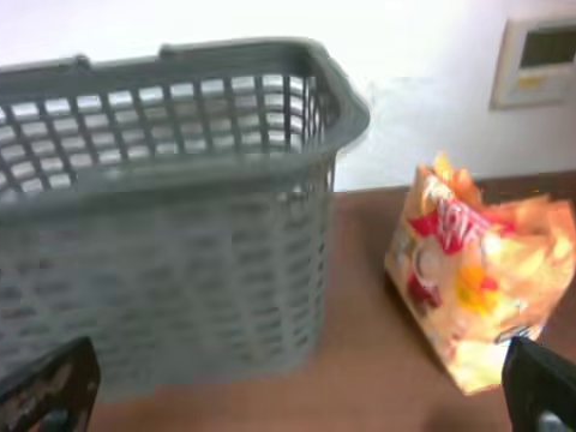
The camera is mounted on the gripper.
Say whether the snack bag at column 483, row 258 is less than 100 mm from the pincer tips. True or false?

false

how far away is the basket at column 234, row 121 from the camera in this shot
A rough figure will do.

490 mm

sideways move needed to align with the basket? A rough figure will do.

left 91 mm

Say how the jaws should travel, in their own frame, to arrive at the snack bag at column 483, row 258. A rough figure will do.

right 150 mm, down 100 mm, forward 214 mm

